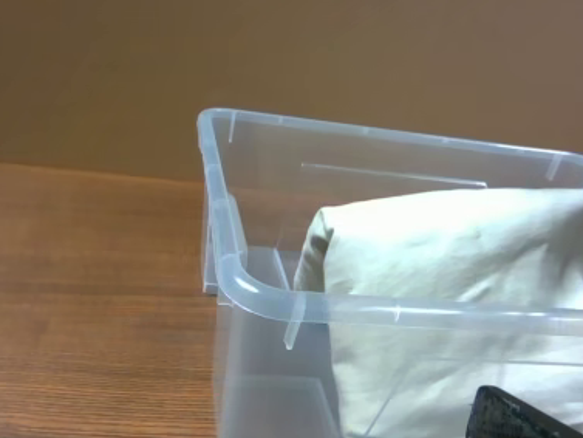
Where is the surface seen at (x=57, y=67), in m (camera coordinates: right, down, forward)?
(-0.251, -0.163, 0.517)

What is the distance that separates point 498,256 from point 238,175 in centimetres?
22.9

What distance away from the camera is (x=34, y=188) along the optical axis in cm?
51.6

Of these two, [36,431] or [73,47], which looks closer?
[36,431]

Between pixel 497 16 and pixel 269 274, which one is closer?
pixel 269 274

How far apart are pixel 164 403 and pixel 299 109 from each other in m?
0.389

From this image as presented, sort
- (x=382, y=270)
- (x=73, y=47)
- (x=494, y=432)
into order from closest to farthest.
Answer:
(x=494, y=432), (x=382, y=270), (x=73, y=47)

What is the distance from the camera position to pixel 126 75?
1.758 ft

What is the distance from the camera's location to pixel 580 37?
61.7 centimetres

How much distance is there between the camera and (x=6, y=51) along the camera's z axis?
0.499 meters

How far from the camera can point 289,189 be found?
1.535 ft

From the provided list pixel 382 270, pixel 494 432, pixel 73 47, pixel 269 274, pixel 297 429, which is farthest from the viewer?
pixel 73 47

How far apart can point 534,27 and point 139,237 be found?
1.615ft

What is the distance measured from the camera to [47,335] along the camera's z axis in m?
0.331

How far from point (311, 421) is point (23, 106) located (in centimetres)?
47.1

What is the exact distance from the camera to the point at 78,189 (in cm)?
53.3

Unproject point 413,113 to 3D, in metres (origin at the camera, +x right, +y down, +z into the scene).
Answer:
(0.144, -0.125, 0.626)

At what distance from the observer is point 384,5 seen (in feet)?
1.820

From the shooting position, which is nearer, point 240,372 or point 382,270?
point 240,372

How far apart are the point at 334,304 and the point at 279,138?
0.857ft

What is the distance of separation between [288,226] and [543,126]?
0.385 m

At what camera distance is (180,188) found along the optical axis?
0.591 m

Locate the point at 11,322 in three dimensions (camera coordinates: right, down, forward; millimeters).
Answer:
(-199, 74, 334)
